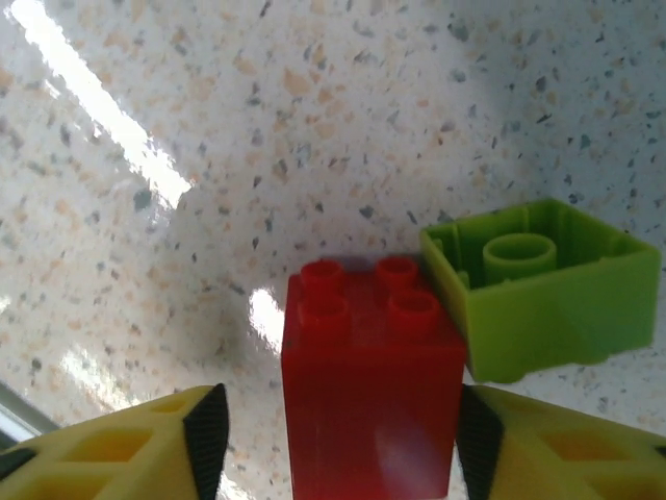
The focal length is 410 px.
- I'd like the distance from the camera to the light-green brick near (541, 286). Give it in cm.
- The light-green brick near (541, 286) appears at a camera distance of 6.5 centimeters.
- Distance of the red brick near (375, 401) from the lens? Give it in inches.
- The red brick near (375, 401) sits 2.9 inches from the camera.
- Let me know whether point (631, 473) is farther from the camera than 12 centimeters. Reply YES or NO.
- NO
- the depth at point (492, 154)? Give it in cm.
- The depth of point (492, 154) is 8.7 centimeters.
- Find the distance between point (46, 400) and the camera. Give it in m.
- Point (46, 400) appears at a camera distance of 0.106 meters.
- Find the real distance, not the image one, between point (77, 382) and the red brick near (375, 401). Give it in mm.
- Between point (77, 382) and the red brick near (375, 401), the distance is 80 millimeters.
